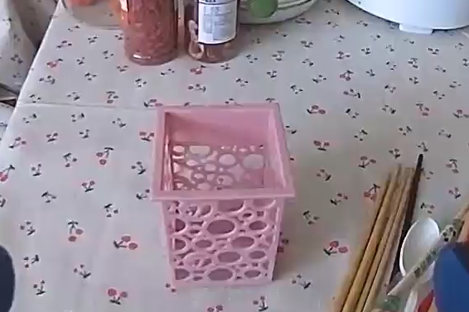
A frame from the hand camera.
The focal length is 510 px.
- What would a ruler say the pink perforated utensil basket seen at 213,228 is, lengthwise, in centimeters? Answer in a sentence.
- Measured along its longest side, the pink perforated utensil basket seen at 213,228 is about 11.7 centimeters.
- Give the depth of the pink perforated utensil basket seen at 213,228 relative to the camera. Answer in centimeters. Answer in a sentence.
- The distance from the camera to the pink perforated utensil basket seen at 213,228 is 28.8 centimeters.
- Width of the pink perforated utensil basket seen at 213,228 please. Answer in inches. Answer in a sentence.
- Side to side, the width of the pink perforated utensil basket seen at 213,228 is about 2.9 inches.
